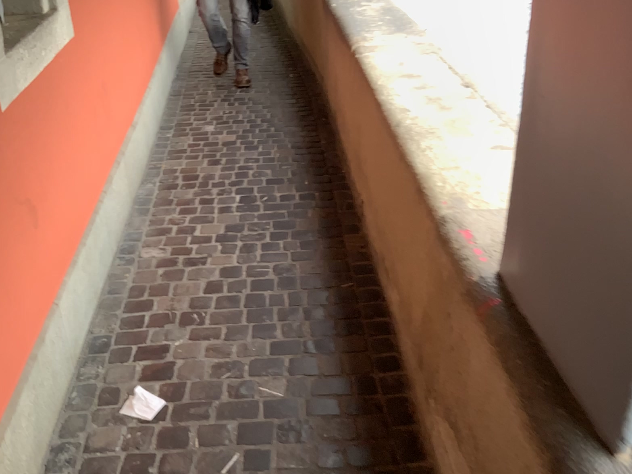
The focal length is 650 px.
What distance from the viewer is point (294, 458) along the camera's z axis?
1747 millimetres

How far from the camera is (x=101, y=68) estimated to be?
2.80 m

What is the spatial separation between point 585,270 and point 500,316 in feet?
0.95

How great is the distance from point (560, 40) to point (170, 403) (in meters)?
1.48

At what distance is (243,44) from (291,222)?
7.83ft

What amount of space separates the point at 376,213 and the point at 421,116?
1.30 feet

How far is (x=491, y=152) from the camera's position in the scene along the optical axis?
1.92 m

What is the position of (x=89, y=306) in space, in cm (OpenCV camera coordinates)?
(-81, 25, 229)

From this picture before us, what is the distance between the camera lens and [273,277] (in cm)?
255

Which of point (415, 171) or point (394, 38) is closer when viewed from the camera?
point (415, 171)

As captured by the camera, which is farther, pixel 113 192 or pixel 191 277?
pixel 113 192

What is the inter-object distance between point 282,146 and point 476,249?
2463 mm

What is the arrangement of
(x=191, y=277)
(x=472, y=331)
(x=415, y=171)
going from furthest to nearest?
(x=191, y=277)
(x=415, y=171)
(x=472, y=331)

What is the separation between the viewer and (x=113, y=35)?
10.0 feet

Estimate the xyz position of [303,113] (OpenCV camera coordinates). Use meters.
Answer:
(-0.08, -0.81, 4.26)

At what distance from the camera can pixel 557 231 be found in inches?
41.0

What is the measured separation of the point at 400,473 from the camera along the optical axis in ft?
5.59

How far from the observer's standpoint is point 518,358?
3.70 feet

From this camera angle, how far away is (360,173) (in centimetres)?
279

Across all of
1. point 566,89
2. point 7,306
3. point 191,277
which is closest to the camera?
point 566,89

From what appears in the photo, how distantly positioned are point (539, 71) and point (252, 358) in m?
1.37

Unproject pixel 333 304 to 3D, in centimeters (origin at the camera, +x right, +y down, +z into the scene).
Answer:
(7, 25, 238)

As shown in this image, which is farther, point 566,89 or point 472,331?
point 472,331
